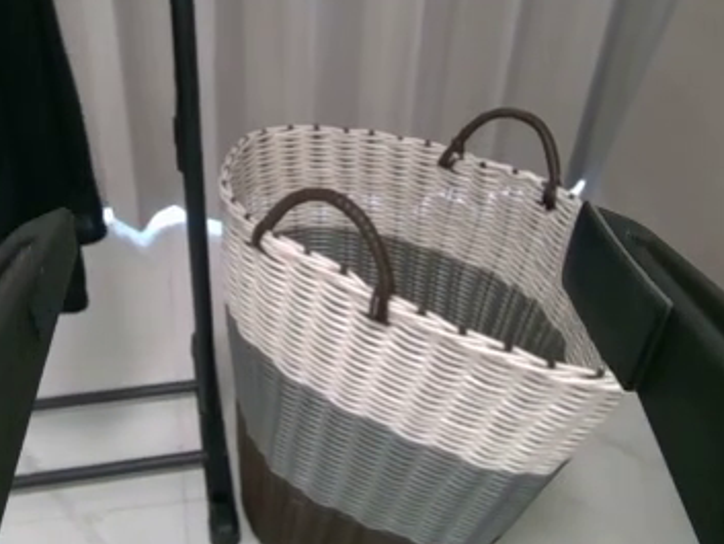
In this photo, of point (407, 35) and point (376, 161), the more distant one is point (407, 35).
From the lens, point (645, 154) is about 1.51 meters away.
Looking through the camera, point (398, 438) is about 0.64 meters away.
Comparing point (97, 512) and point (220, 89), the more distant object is point (220, 89).
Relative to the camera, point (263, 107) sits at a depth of 1.36 meters.
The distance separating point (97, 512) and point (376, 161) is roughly 0.59 meters.
